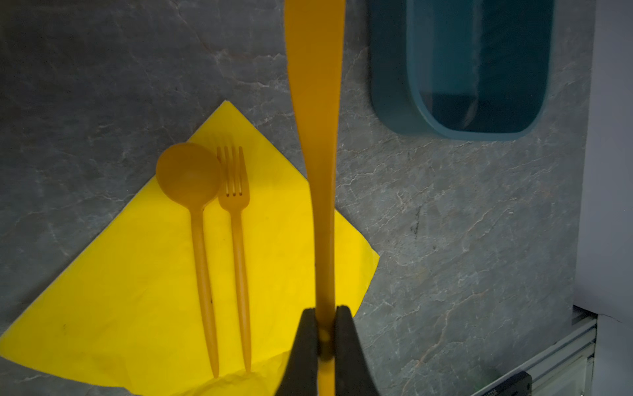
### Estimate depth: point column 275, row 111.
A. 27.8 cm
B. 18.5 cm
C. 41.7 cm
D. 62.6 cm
B. 18.5 cm

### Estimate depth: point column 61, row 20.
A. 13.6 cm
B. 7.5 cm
A. 13.6 cm

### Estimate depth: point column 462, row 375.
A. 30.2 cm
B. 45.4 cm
A. 30.2 cm

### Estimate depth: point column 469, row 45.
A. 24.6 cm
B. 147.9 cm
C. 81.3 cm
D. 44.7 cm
A. 24.6 cm

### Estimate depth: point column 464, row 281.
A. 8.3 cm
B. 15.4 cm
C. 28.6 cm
C. 28.6 cm

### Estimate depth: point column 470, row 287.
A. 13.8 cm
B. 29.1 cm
B. 29.1 cm

